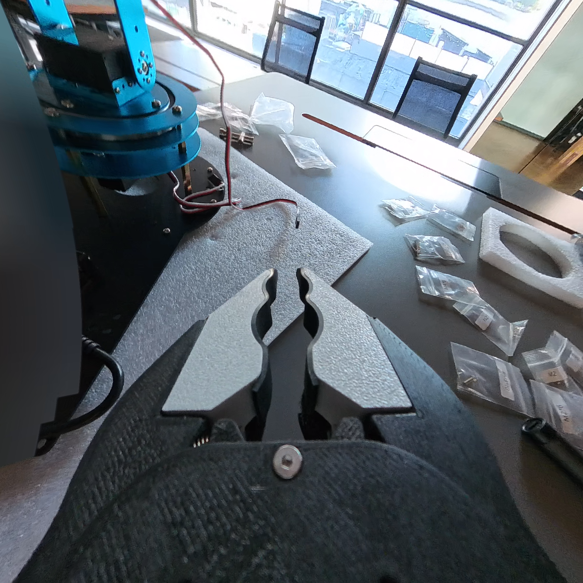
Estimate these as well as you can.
Between the surface at (541, 86) and the black plug near (297, 220), what's the distance?
4.153m
Please report the distance between the lens and the surface at (279, 59).
2.056m
Find the distance between the black plate near (126, 246) and the camera.
0.184m
Which one is more in the foreground, the grey foam mat near (240, 271) or the black plug near (297, 220)?
The grey foam mat
checking depth order, the dark table near (378, 195) or the surface at (541, 86) nearer the camera?
The dark table near (378, 195)
